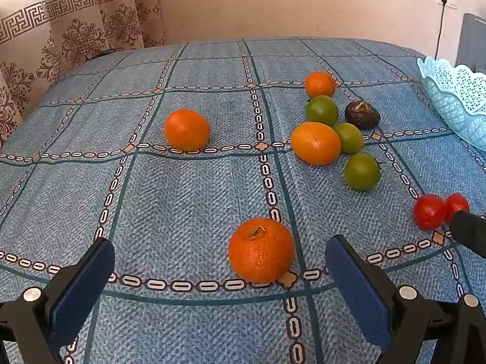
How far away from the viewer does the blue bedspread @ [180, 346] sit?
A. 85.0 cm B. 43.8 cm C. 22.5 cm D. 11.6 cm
D. 11.6 cm
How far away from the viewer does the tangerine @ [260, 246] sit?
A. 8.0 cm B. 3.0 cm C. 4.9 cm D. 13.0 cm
D. 13.0 cm
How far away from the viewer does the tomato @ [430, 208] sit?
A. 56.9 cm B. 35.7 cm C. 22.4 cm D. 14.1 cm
D. 14.1 cm
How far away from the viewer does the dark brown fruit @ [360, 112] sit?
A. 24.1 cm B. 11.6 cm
A. 24.1 cm
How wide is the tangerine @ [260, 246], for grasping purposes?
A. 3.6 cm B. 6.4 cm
A. 3.6 cm
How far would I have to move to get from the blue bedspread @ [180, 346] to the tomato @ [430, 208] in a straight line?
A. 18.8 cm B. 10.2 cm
A. 18.8 cm
